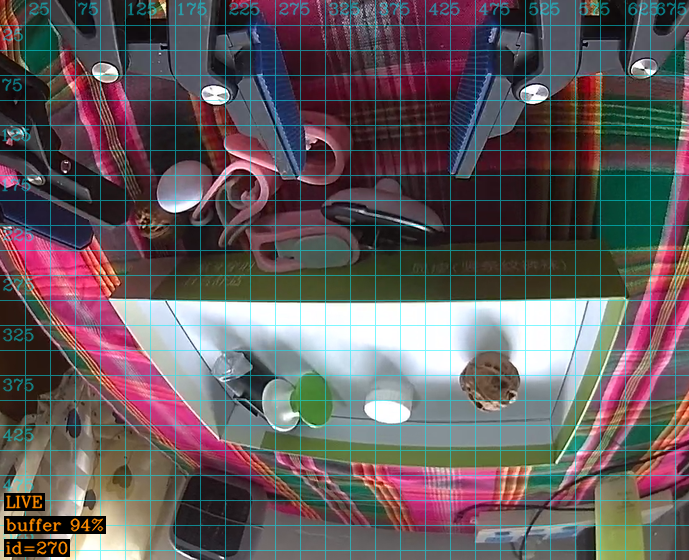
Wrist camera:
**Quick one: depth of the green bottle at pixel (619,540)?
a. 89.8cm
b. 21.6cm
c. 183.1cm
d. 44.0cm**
b.

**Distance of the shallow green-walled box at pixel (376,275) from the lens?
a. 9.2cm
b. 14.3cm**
b.

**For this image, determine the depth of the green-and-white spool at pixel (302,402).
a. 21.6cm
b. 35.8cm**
a.

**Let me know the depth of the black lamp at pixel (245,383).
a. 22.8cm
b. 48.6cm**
a.

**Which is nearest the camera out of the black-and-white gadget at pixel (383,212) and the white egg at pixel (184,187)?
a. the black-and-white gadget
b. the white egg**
a.

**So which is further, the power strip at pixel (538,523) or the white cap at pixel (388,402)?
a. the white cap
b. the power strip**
b.

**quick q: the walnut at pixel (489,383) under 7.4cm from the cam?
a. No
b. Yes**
a.

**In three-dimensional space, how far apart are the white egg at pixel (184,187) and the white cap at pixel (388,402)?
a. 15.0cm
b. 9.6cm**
a.

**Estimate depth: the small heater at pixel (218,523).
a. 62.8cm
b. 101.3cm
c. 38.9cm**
c.

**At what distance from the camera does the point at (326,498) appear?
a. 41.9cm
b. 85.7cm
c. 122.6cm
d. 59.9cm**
a.

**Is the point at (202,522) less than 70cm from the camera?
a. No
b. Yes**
b.

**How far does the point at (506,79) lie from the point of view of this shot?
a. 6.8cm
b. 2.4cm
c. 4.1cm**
a.

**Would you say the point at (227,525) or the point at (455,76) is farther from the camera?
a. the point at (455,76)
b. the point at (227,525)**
b.

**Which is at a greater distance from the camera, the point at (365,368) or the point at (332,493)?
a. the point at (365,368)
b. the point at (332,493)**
b.

